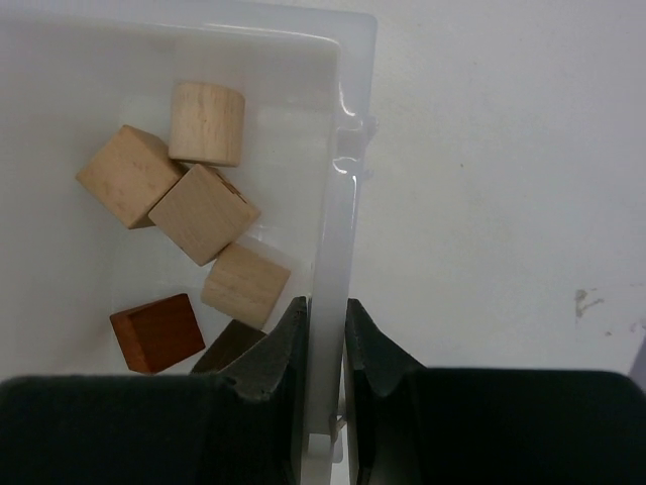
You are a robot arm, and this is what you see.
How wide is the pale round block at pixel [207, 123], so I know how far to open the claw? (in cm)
roughly 3.1 cm

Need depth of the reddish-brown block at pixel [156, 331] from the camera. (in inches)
Looks like 7.4 in.

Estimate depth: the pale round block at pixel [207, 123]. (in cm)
It's about 17.2 cm away.

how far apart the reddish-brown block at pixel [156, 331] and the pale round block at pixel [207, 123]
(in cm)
approx 10.0 cm

